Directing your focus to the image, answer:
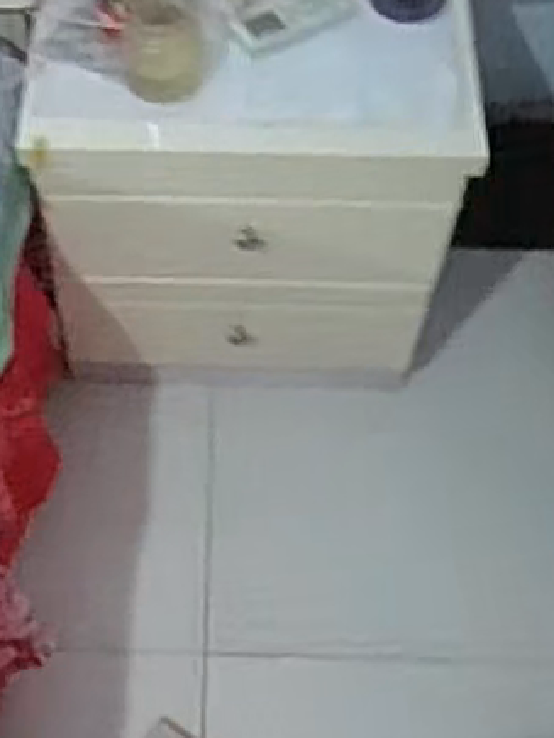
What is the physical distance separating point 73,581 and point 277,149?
66.6 cm

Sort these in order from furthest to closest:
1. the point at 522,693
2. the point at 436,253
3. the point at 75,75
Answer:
the point at 522,693 → the point at 436,253 → the point at 75,75

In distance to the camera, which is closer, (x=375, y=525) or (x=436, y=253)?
(x=436, y=253)

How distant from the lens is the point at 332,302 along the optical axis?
4.304 ft

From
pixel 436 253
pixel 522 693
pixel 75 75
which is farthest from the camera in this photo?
pixel 522 693

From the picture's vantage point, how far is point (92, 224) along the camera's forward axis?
119.3cm

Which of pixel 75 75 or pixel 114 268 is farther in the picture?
pixel 114 268

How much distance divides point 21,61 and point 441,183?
0.448 meters

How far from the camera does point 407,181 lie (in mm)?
1159

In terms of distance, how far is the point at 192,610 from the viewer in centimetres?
138.0

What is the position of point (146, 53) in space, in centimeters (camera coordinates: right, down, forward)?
(-12.6, -30.5, 107.7)

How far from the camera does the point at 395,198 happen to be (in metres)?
1.178

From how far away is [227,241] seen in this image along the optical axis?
4.011 ft

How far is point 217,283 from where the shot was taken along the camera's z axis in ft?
4.215

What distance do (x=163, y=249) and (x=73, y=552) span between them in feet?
1.555

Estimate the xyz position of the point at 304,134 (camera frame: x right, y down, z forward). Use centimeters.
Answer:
(2.7, -23.4, 112.7)

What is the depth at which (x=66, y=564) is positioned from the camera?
1.483 metres

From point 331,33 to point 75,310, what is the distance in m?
0.516

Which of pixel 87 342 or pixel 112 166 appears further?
pixel 87 342

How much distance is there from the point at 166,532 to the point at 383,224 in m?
0.483

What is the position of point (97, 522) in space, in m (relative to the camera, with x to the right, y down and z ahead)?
(-0.238, 0.204, 1.489)

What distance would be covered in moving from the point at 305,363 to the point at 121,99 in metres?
0.450

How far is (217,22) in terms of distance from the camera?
3.781 feet
